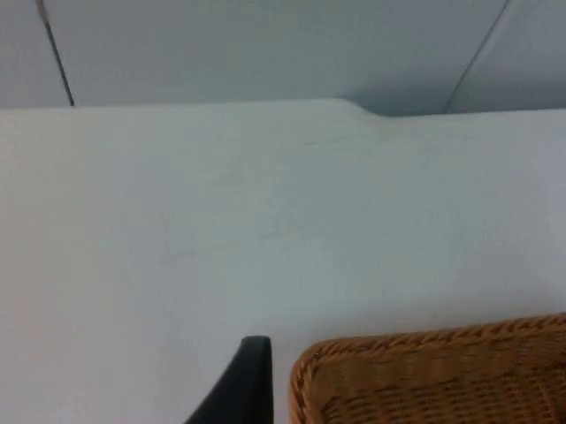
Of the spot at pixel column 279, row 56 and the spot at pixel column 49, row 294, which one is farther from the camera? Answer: The spot at pixel column 279, row 56.
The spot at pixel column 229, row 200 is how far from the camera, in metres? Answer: 0.500m.
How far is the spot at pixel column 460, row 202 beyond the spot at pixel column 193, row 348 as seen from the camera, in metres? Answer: 0.099m.
